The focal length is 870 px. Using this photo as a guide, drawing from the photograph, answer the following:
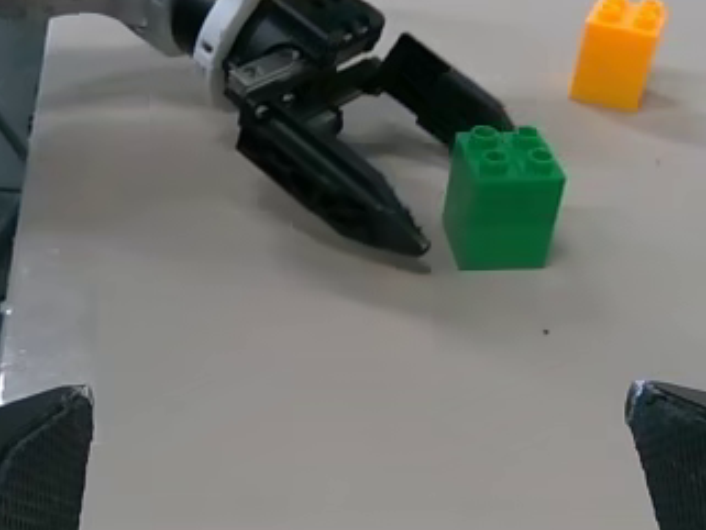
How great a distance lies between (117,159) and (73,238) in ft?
0.17

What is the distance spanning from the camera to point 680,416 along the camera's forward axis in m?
0.09

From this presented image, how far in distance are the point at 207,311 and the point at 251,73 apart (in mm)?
85

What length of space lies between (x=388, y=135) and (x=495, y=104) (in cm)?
4.6

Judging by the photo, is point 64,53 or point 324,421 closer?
point 324,421

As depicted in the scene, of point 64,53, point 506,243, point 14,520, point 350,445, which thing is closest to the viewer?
point 14,520

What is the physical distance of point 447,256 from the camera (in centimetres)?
30.4

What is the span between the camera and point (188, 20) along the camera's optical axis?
0.32 meters

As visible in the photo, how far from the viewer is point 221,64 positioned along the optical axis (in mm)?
309

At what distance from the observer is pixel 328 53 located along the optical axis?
0.31m

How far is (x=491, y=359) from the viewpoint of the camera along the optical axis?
263 mm

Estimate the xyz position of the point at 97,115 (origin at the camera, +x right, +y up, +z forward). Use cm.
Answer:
(-10.9, 6.4, 37.1)

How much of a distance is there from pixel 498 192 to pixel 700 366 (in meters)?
0.08

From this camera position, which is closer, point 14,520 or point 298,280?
point 14,520

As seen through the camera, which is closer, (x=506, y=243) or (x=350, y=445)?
(x=350, y=445)

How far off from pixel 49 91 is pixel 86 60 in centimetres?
3.0

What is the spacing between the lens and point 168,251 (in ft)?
0.98

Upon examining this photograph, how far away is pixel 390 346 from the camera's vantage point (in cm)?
26.6

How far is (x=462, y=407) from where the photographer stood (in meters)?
0.25

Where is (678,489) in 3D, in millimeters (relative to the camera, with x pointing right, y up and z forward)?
(34, -24, 94)

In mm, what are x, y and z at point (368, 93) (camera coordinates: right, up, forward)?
(6, 70, 364)

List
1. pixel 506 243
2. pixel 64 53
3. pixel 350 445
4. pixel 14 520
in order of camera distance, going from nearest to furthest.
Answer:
pixel 14 520 < pixel 350 445 < pixel 506 243 < pixel 64 53

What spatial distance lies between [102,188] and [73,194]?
0.01 metres
